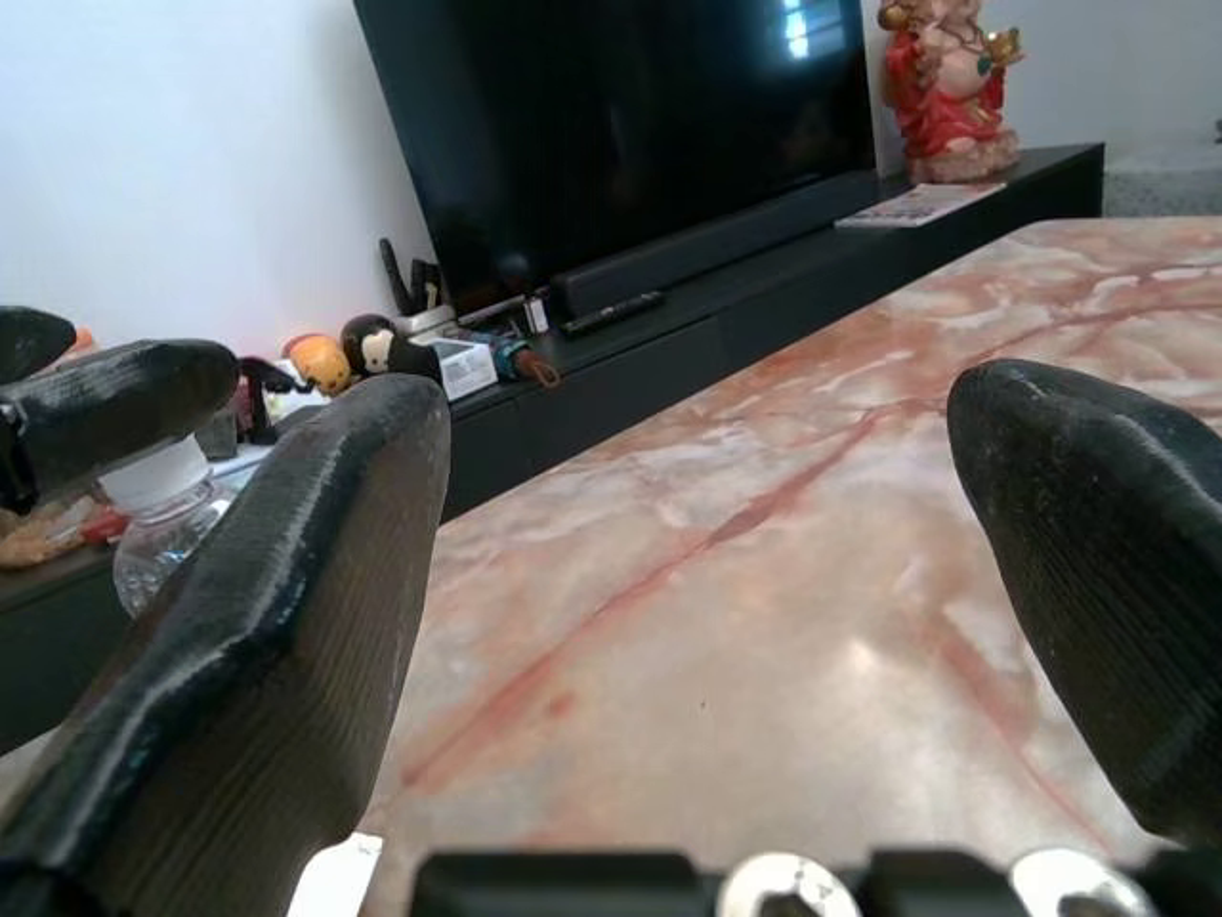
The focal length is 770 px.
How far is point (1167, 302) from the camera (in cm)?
46.8
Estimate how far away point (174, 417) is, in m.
0.210
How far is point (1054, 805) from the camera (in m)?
0.204
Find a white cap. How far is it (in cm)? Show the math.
Location: (155, 478)
Edges: (110, 499), (203, 455)
Apparent size = sqrt((203 - 110)**2 + (499 - 455)**2) = 103 px
Real size ~ 2.9 cm
Distance from the camera = focal length * real size / apparent size = 770 * 2.9 / 103 = 21.7 cm
